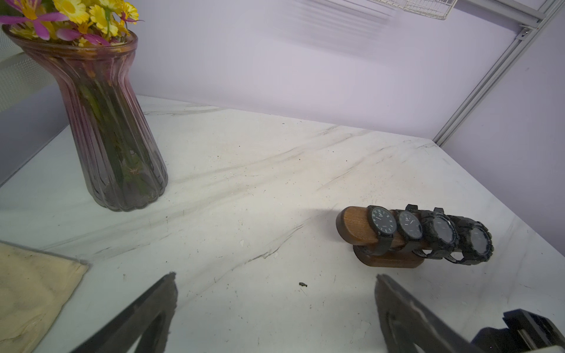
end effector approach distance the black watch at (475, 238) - 16.2cm
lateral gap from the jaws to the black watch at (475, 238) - right: 29.7cm
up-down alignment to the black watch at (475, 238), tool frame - down: 12.7cm
